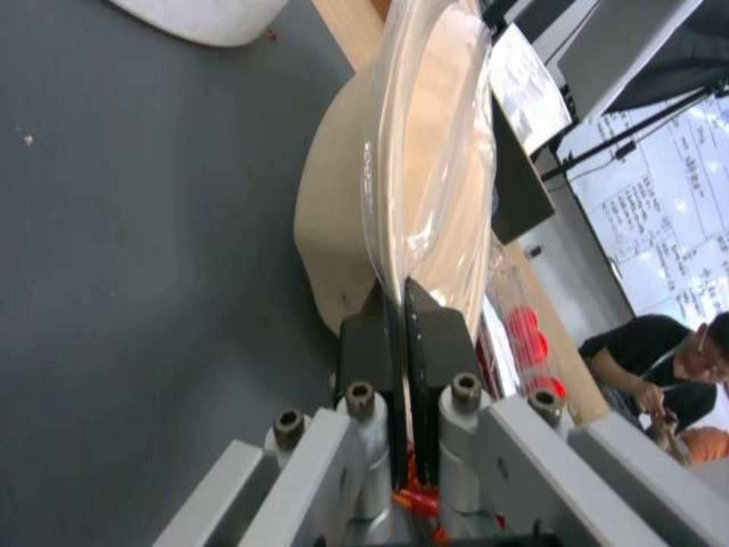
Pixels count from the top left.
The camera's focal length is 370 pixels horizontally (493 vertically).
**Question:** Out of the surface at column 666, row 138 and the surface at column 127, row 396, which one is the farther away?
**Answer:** surface at column 666, row 138

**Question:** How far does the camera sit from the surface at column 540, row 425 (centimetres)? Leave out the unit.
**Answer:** 7.5

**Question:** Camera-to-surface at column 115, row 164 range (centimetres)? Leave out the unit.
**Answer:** 13.4

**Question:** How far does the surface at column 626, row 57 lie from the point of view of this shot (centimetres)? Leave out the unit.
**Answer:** 91.4

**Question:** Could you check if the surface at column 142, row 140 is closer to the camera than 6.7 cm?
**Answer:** No.

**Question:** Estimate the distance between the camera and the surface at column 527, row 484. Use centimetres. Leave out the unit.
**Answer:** 7.0

